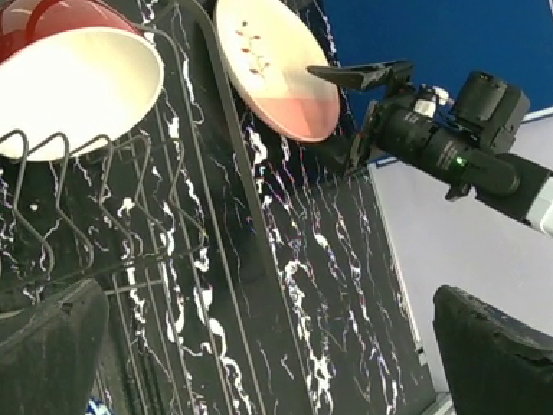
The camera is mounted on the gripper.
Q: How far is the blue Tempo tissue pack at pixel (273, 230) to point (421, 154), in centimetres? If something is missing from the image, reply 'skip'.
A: skip
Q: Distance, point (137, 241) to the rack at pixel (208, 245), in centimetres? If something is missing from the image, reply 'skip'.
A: 8.2 cm
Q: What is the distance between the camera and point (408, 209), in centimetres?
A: 90.1 cm
